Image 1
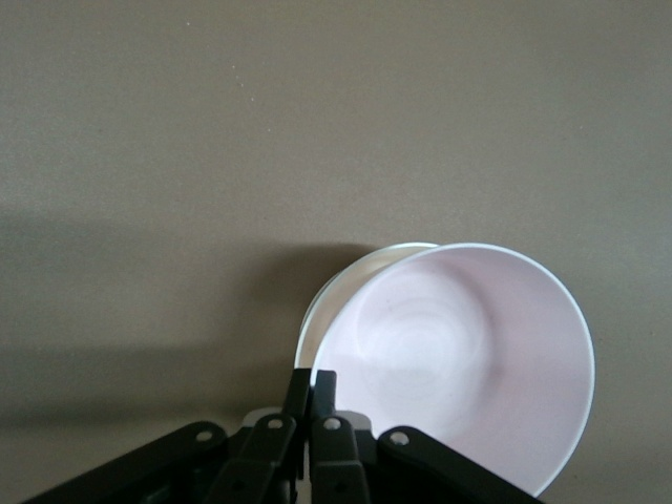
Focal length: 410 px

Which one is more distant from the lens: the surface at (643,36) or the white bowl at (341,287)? the surface at (643,36)
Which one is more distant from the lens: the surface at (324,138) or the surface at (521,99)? the surface at (521,99)
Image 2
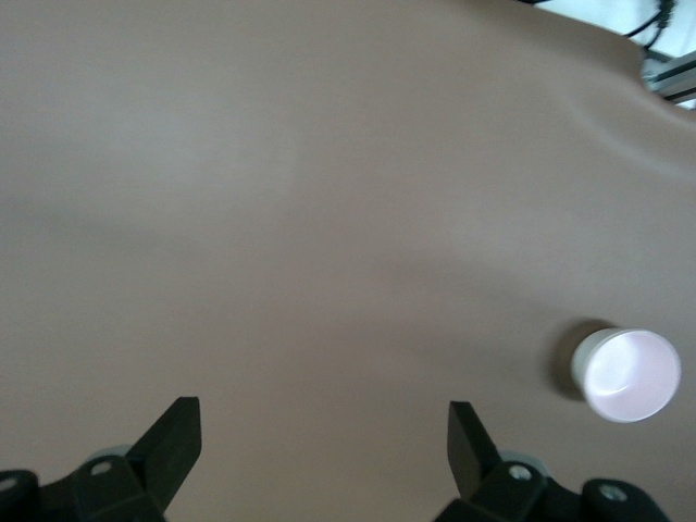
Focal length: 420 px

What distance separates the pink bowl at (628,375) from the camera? 55.6 centimeters
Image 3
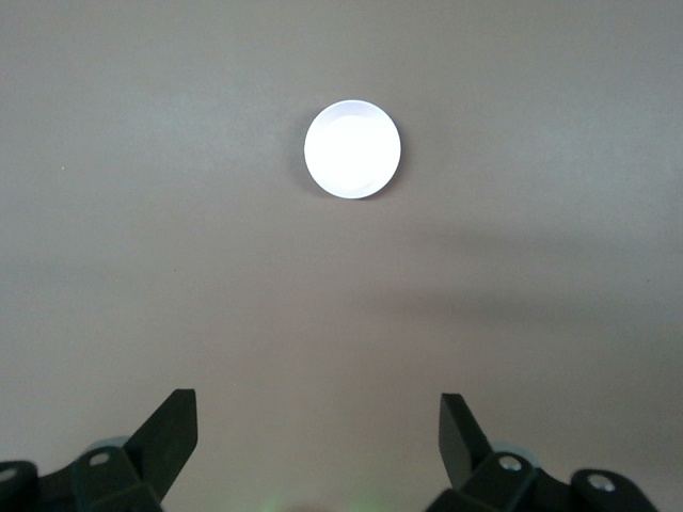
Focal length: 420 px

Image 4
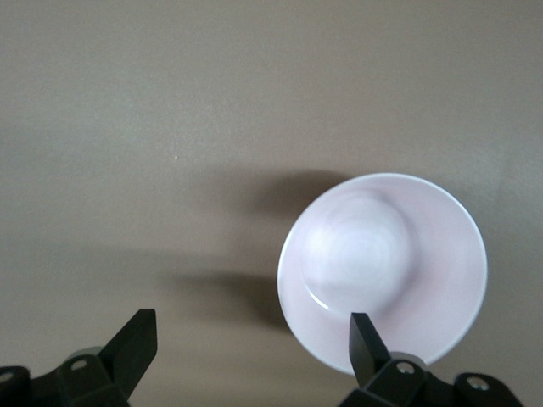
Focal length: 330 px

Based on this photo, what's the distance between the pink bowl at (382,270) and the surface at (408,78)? 13.0 centimeters
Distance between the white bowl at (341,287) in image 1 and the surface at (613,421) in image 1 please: 24.1 centimeters
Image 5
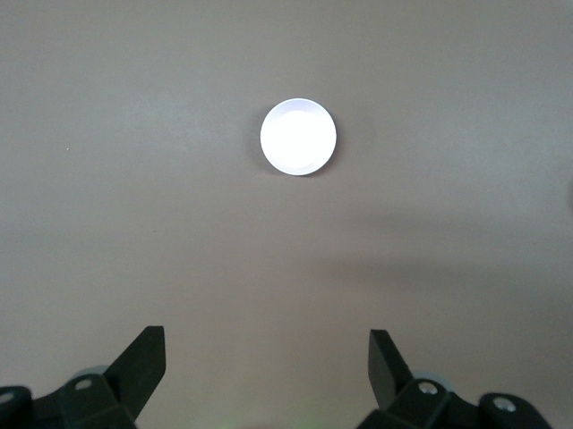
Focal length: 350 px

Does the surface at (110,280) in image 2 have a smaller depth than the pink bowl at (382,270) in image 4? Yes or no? no
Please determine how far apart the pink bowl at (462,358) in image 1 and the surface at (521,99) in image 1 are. 17.1 centimeters
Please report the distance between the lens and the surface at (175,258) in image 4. 22.4 centimeters
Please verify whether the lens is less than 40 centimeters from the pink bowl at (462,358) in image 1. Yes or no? yes
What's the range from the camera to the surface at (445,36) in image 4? 21.4 centimeters
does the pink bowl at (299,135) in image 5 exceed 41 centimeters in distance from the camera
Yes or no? yes
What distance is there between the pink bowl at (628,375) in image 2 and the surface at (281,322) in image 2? 46.5 centimeters
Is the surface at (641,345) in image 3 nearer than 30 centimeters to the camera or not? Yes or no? no
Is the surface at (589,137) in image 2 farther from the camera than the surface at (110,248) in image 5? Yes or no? no
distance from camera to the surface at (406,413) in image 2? 56.7 centimeters
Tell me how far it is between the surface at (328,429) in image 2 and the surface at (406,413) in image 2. 10.6 centimeters
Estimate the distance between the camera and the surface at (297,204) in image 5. 61.1 centimeters
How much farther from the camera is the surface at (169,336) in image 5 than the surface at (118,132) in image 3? 8.6 centimeters
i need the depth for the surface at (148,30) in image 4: 20.8 centimeters
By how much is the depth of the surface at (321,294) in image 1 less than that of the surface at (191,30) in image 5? 36.7 centimeters
